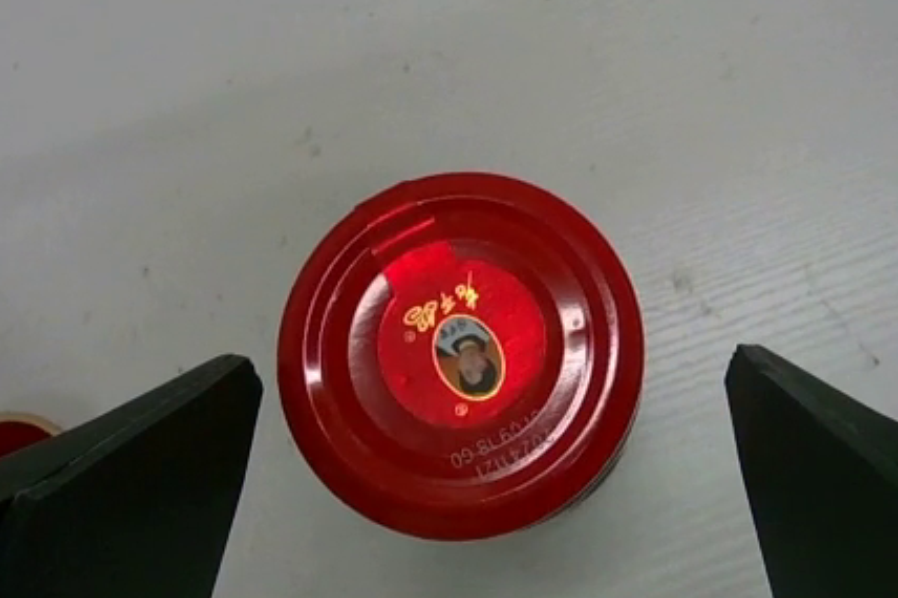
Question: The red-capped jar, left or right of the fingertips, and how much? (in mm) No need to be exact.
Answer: left by 5

